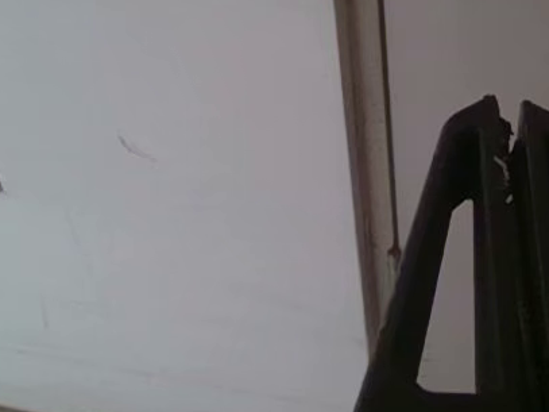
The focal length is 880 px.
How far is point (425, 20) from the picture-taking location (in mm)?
728

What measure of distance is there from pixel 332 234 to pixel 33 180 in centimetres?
32.5

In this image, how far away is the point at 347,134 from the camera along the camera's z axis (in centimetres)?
80.4

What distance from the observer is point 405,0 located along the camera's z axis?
723 millimetres

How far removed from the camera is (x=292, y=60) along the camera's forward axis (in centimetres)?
76.7

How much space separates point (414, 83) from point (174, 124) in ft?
0.770

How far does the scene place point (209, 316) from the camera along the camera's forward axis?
3.470ft

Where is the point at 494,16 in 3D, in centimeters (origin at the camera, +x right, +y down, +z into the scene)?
(18.0, -15.5, 70.3)

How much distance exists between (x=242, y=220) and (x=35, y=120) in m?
0.223

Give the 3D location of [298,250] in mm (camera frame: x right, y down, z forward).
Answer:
(28, 45, 932)

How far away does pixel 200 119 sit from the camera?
847 mm

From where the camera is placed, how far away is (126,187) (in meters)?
0.947

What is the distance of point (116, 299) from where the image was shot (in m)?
1.088

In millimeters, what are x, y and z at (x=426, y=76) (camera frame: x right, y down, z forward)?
(135, -114, 766)

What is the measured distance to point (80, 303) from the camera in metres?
1.118

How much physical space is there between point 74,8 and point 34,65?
89 millimetres
